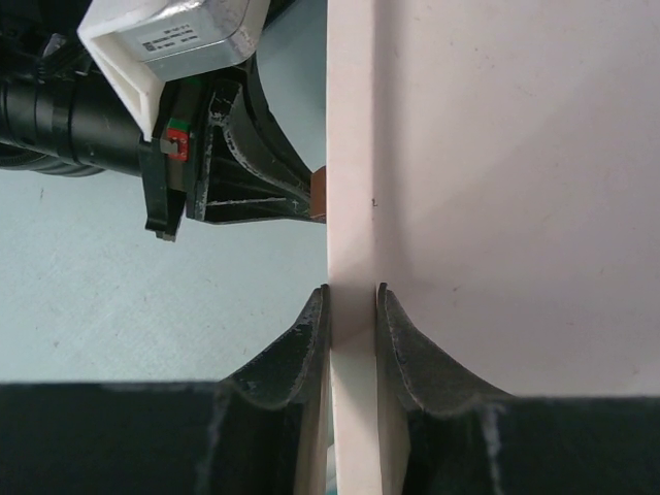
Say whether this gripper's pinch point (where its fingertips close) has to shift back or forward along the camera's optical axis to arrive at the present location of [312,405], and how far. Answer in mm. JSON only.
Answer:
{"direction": "back", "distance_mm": 83}

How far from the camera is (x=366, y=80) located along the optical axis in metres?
0.145

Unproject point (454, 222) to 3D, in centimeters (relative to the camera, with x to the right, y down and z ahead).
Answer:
(4.2, -0.9, 14.9)

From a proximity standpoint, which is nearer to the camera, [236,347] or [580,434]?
[580,434]

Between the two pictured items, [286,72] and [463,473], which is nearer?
[463,473]

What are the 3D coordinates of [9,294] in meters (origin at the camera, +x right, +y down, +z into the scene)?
(-0.286, 0.042, 0.414)

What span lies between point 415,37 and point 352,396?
122 mm

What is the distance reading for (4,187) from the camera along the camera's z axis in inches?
16.23

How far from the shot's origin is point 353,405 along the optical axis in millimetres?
143

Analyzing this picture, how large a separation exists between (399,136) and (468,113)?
0.025 meters

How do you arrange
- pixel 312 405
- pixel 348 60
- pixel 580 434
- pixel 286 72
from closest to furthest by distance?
1. pixel 580 434
2. pixel 312 405
3. pixel 348 60
4. pixel 286 72

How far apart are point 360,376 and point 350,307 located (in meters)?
0.023

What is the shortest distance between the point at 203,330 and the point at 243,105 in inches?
10.14

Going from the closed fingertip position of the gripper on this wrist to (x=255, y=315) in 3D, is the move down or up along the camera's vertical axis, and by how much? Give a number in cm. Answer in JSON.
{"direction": "down", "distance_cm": 4.3}

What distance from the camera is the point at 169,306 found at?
0.405 metres

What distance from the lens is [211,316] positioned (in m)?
0.403

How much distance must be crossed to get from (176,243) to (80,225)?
88mm

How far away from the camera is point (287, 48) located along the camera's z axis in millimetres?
395

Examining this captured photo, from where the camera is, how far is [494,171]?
0.487 feet

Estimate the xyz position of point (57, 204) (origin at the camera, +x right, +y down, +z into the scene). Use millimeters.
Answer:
(-242, -38, 410)

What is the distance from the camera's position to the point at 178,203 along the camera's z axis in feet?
0.776

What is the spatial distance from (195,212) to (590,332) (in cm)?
20.3

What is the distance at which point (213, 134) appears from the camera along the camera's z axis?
0.623 ft

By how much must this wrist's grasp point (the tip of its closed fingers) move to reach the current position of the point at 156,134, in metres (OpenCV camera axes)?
(-0.076, -0.061, 0.029)

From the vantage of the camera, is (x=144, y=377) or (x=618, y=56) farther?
(x=144, y=377)

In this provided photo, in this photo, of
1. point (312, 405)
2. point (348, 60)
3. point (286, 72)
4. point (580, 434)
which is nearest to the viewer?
point (580, 434)

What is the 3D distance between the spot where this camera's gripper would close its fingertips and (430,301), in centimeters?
2.6
